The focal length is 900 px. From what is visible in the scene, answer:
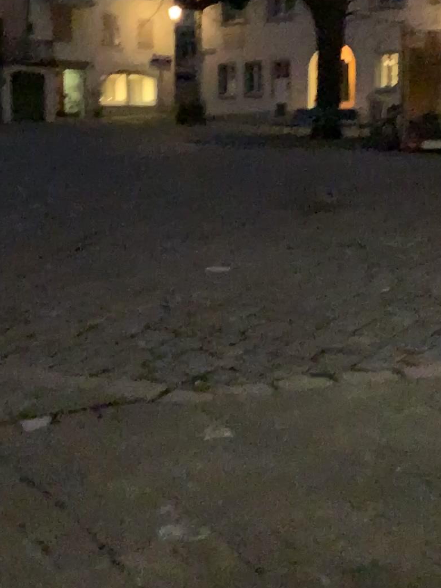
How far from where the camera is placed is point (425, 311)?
375 cm

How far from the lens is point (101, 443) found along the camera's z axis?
2.31m

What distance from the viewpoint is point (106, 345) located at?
10.9 ft

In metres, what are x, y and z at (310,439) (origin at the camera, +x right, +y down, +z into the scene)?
(0.22, 0.36, 2.30)

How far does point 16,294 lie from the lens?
4.15m

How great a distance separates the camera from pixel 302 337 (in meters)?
3.41

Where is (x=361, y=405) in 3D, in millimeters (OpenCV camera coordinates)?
(394, 308, 2572)

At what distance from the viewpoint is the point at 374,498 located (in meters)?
1.93

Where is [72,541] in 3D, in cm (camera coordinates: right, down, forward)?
(-28, 46, 176)

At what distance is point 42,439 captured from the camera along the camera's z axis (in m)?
2.35

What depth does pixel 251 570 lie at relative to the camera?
1637 mm

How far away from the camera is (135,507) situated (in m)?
1.91
